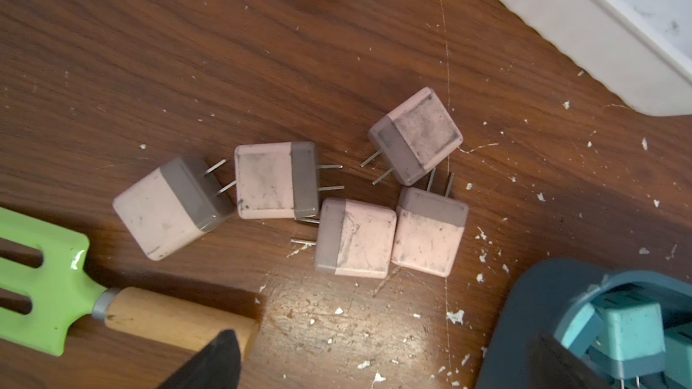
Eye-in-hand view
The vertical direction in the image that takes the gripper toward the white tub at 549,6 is up.
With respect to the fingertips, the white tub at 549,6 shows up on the right side of the frame.
